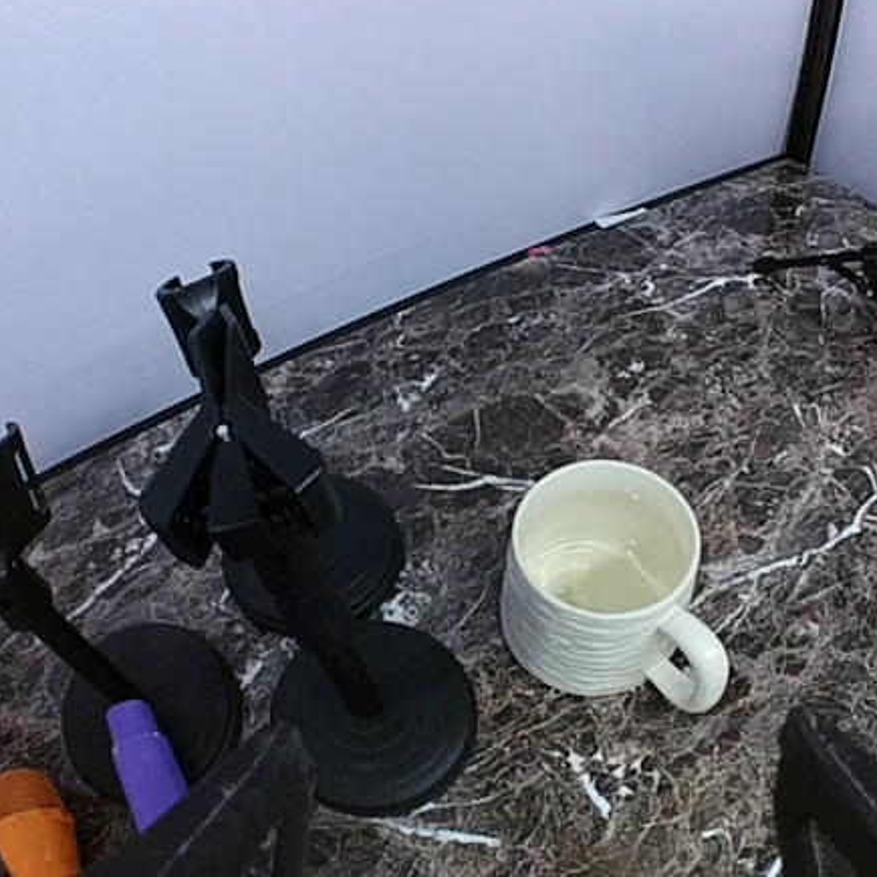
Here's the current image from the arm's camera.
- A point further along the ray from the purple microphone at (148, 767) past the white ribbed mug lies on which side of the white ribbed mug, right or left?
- Right.
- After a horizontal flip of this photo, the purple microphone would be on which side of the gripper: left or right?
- Right.
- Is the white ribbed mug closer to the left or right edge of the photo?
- Right.
